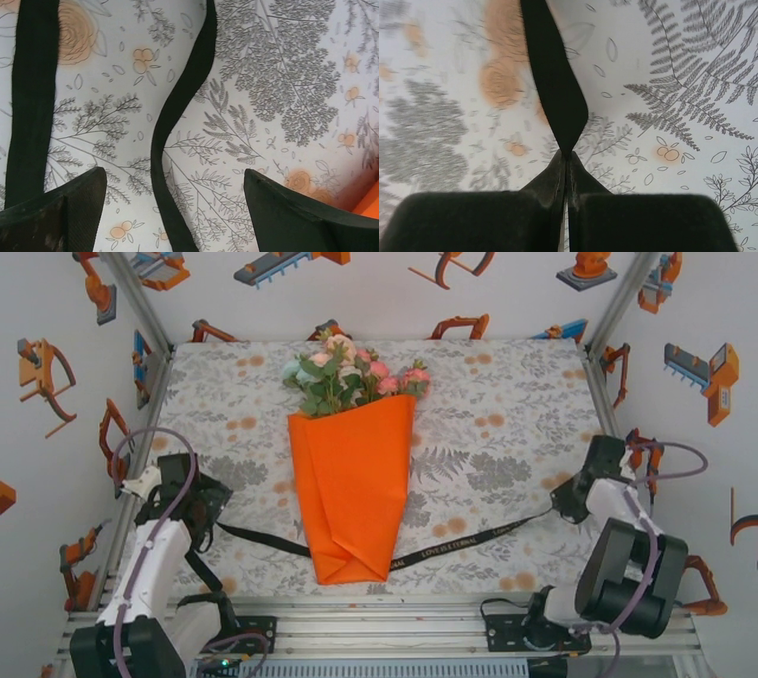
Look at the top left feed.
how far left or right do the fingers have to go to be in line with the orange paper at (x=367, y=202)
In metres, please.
0.189 m right
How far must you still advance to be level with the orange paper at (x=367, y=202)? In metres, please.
0.031 m
